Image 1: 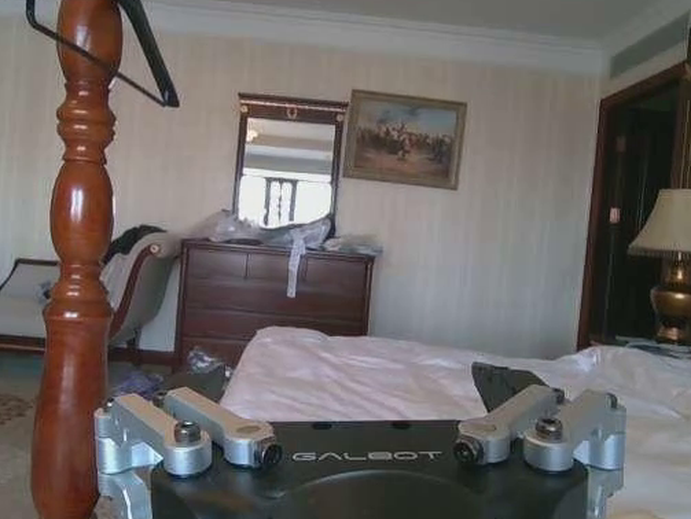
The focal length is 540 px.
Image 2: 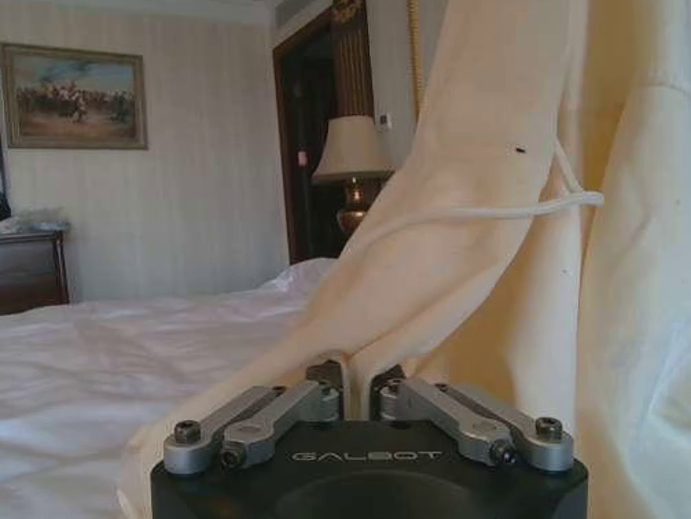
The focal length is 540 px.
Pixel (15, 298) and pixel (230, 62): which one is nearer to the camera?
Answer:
pixel (15, 298)
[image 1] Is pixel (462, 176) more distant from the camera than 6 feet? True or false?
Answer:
true
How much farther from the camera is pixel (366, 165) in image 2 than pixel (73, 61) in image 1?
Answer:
6.5 feet
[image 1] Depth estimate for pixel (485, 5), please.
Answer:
11.2 feet
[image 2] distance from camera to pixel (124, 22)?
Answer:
11.2 feet
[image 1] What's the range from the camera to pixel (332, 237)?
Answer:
12.0 feet
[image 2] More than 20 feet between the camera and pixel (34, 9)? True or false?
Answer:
false
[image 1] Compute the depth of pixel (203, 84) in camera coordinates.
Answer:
12.1 feet
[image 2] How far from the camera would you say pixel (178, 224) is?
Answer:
11.9 feet
